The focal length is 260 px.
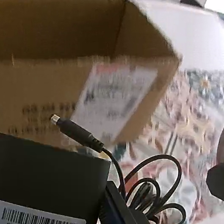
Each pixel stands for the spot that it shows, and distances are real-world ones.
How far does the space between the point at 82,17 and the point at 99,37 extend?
4.8 cm

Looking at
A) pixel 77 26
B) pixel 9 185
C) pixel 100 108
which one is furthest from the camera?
pixel 77 26

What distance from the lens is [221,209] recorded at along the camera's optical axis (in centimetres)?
36.2

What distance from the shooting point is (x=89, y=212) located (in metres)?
0.101

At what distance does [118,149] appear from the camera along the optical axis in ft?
1.222

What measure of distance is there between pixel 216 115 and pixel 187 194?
0.638ft

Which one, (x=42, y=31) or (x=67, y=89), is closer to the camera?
(x=67, y=89)

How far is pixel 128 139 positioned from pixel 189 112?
0.524 feet

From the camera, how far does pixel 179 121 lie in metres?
0.445

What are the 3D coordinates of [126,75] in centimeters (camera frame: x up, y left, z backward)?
(3.6, -1.6, -26.2)

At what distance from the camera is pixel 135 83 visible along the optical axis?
276 mm

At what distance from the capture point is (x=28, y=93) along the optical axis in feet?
0.781

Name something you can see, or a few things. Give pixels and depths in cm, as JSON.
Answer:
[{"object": "black power adapter", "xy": [37, 185], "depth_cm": 9.7}, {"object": "open cardboard box", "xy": [54, 83], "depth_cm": 23.8}]

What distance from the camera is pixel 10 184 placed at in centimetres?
9.3

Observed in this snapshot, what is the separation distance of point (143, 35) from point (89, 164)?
261mm

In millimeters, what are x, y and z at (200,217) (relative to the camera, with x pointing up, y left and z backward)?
(-146, -137, -343)

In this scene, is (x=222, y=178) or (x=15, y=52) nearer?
(x=222, y=178)

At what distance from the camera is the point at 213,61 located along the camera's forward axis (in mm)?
617
